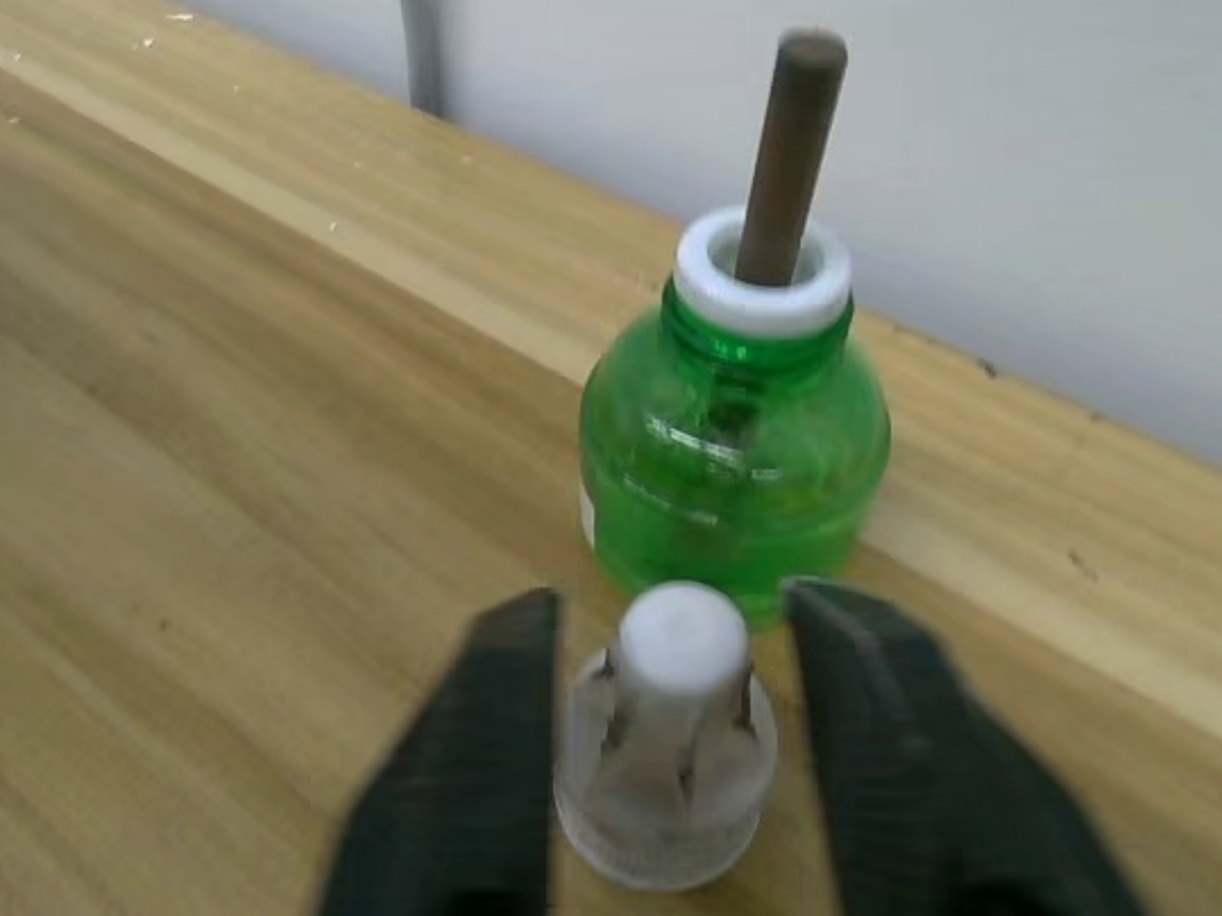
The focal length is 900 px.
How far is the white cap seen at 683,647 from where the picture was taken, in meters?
Around 0.089 m.
